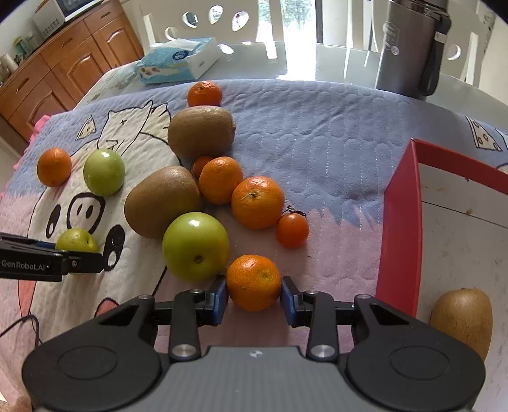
Query: If someone behind the camera can't find the tall grey steel flask at 411,60, should I say check to the right or left of the green apple at 196,241?
Result: Right.
Query: If the image were flipped so that up becomes down, which side of the green apple at 196,241 would the tall grey steel flask at 411,60 be on, left or right?
Result: Right.
